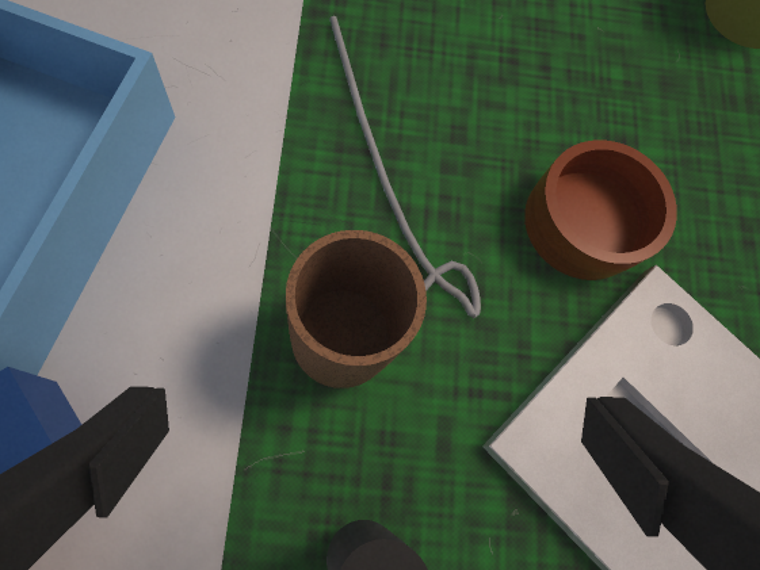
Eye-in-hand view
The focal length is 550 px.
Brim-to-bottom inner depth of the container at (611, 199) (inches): 0.8
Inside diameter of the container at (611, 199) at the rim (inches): 1.9
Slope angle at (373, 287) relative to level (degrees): 89
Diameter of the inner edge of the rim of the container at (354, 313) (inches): 1.5
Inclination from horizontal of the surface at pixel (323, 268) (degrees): 90
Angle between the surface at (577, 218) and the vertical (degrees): 90
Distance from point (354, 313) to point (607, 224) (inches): 5.0
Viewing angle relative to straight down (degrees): 19
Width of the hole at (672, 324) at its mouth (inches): 0.7
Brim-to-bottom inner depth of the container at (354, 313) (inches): 2.2
